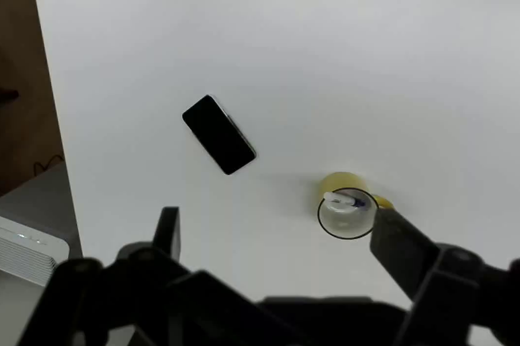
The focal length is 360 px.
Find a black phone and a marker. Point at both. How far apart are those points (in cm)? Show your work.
Black phone: pixel (216, 132), depth ≈ 66.7 cm
Marker: pixel (338, 198), depth ≈ 58.3 cm
Difference across the image ≈ 22.9 cm
Depth difference = 66.7 - 58.3 = 8.4 cm
Total distance = sqrt(difference across the image^2 + depth difference^2) = sqrt(22.9^2 + 8.4^2) = 24.4 cm
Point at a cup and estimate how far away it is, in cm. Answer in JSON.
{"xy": [347, 221], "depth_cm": 64.1}
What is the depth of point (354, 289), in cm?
74.5
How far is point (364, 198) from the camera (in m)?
0.639
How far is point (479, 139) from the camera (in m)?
0.586
